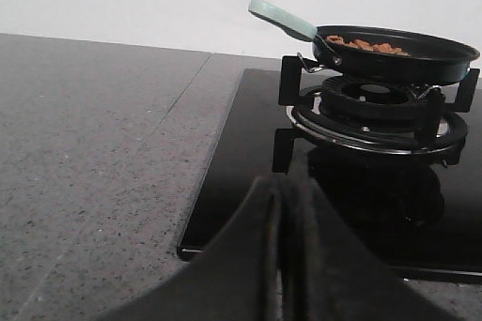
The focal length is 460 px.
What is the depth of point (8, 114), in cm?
42.7
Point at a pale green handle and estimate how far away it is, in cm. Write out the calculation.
Location: (282, 18)
Opposite edges: (250, 2), (314, 37)
Size in the image = √((314 − 250)² + (37 − 2)²) = 73 px
True size ≈ 6.2 cm
Depth = focal length × true size ÷ size in the image = 460 × 6.2 ÷ 73 = 39.1 cm
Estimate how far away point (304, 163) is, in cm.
37.1
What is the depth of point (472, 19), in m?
0.722
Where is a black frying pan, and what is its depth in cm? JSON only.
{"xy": [397, 57], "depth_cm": 37.5}
